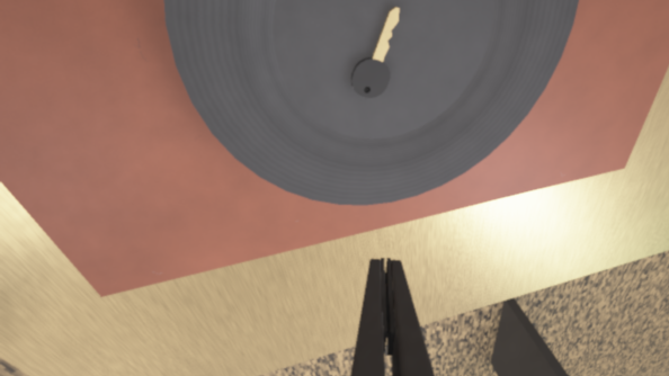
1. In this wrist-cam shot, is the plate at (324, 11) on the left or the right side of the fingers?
left
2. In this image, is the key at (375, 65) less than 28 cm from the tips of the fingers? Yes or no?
yes
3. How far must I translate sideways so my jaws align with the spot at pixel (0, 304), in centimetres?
left 25.1 cm
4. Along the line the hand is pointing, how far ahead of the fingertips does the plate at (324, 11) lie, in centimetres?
around 9.7 cm
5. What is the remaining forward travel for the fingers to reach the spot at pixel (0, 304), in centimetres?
around 5.4 cm
